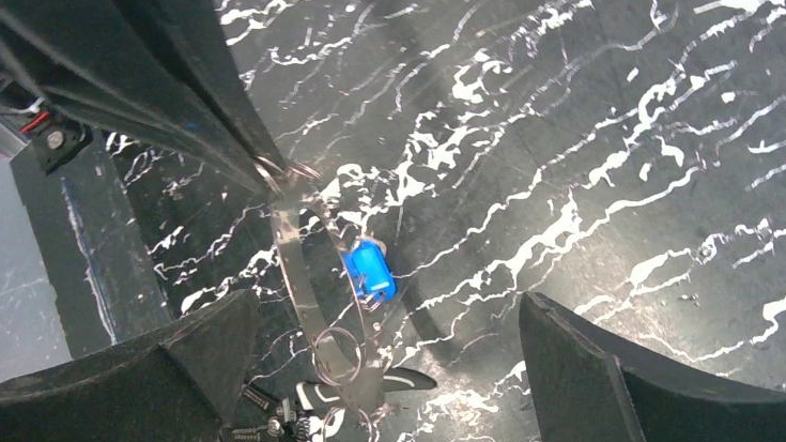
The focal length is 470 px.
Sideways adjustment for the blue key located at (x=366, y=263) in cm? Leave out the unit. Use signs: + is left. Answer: 2.1
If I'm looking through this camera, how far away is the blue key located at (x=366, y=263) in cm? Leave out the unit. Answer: 32.8
